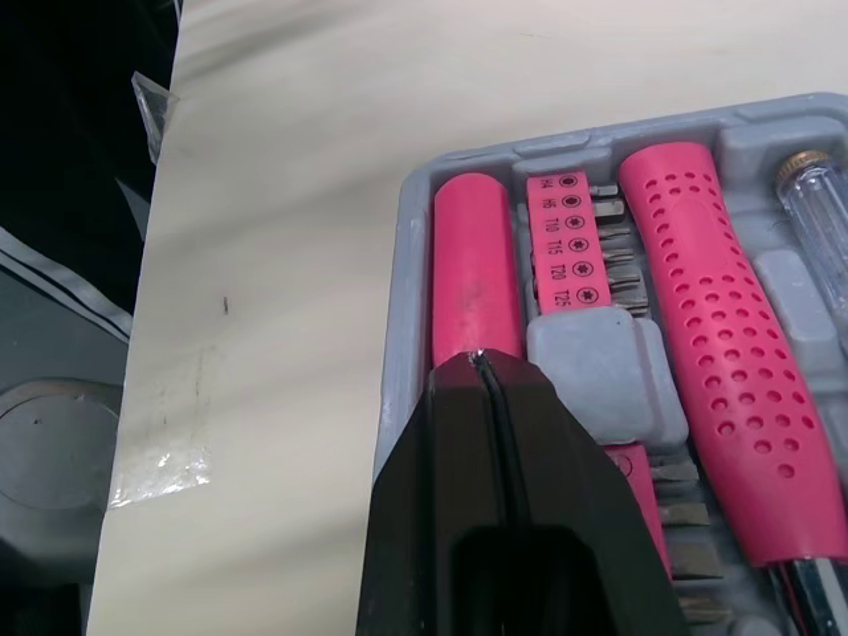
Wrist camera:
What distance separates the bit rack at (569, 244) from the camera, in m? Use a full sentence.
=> From the lens, the bit rack at (569, 244) is about 0.130 m away.
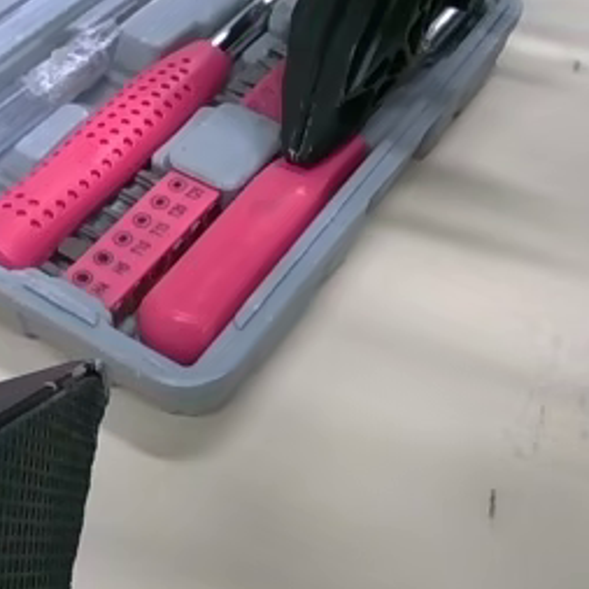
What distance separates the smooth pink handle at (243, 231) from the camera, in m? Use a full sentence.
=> From the lens, the smooth pink handle at (243, 231) is about 0.232 m away.
